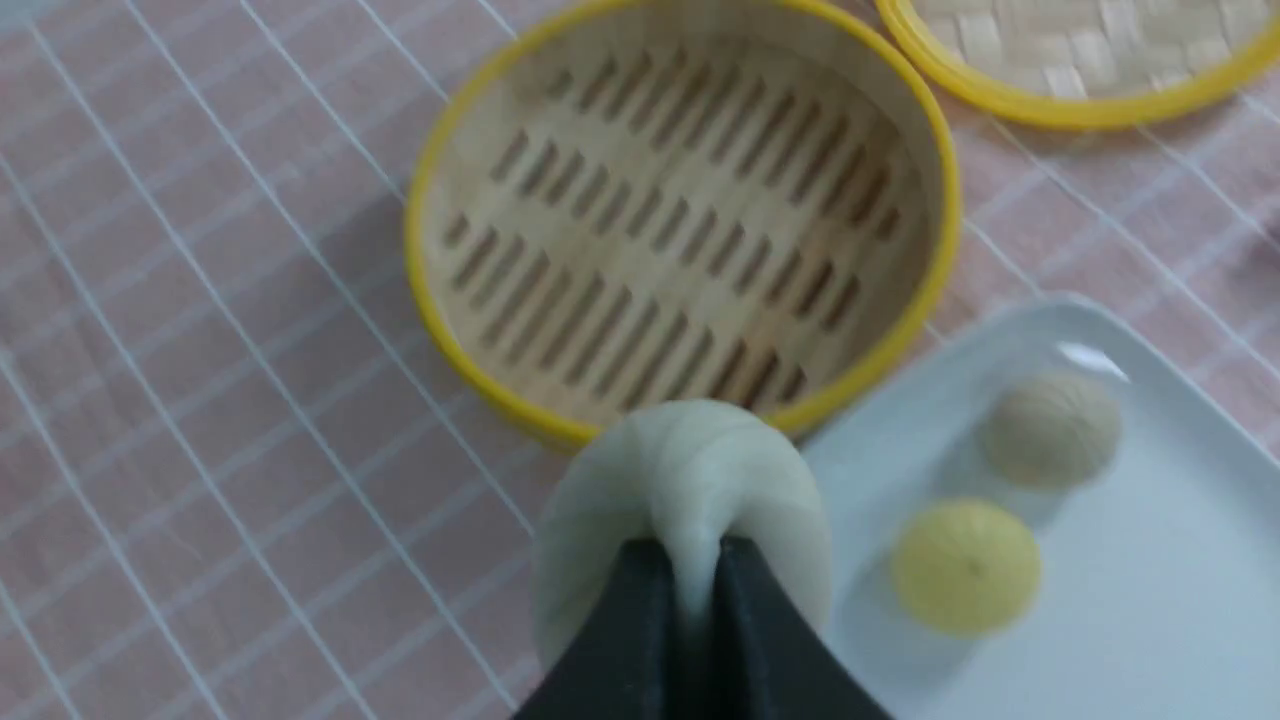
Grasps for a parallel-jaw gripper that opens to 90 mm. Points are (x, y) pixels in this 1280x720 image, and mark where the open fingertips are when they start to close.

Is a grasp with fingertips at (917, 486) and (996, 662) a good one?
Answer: Yes

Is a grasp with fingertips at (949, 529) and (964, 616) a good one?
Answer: No

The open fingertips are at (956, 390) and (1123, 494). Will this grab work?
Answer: Yes

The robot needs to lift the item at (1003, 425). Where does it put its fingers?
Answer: [[983, 372], [1095, 511]]

